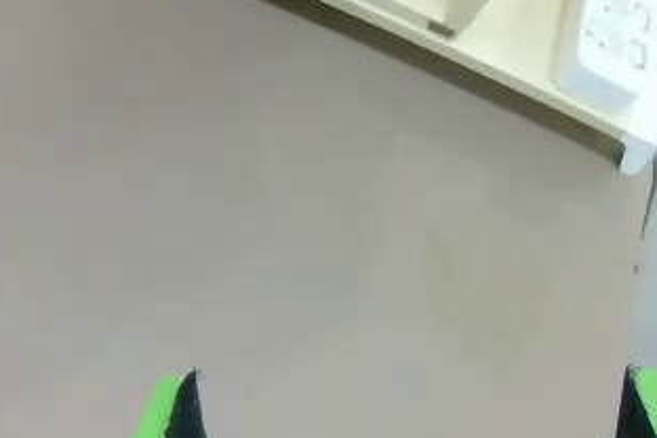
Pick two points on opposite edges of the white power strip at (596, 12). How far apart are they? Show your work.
True size ≈ 7.4 cm
Edge pixels: (566, 4), (650, 27)
Size in pixels = √((650 − 566)² + (27 − 4)²) = 87 px
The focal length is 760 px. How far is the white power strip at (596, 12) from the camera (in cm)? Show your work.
Depth = focal length × true size ÷ size in pixels = 760 × 7.4 ÷ 87 = 64.6 cm
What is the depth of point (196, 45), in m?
0.58
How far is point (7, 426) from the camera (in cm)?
43.8
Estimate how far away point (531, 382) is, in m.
0.57
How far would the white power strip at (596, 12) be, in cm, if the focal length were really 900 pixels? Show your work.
Depth = focal length × true size ÷ size in pixels = 900 × 7.4 ÷ 87 = 76.6 cm
